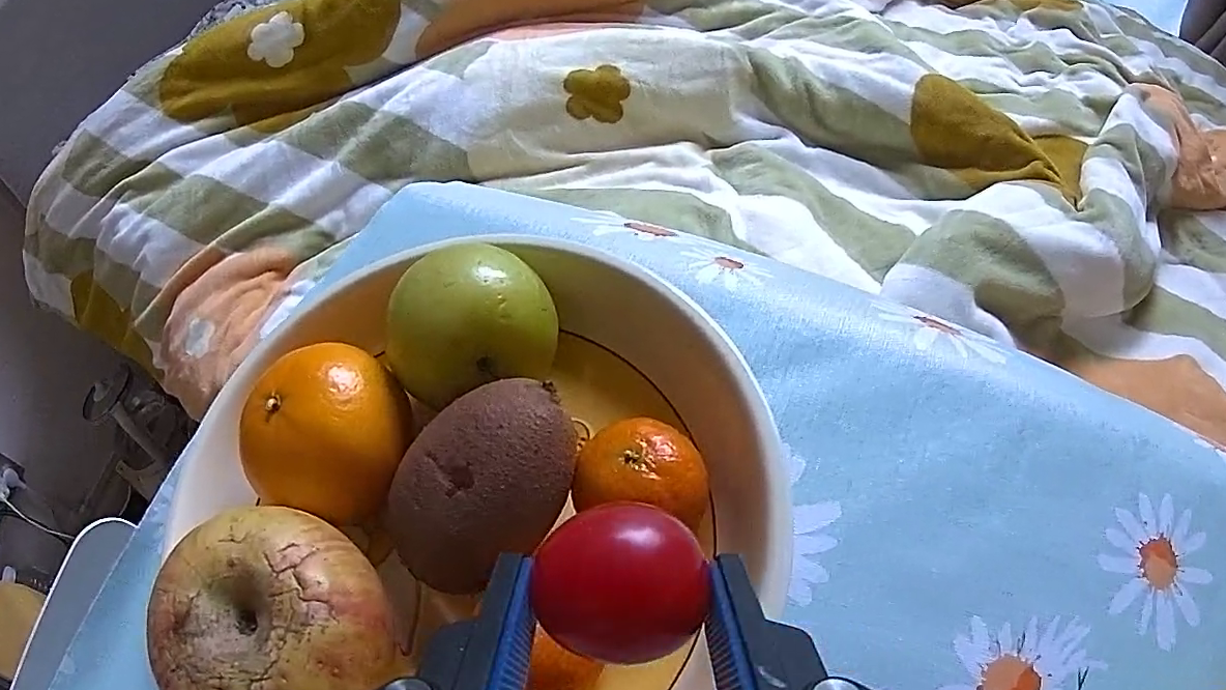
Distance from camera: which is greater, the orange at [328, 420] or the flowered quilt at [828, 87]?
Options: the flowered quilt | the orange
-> the flowered quilt
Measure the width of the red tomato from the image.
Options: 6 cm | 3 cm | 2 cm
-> 3 cm
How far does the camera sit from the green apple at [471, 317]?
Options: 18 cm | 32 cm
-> 18 cm
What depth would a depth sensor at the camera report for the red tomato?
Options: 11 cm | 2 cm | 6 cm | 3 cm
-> 11 cm
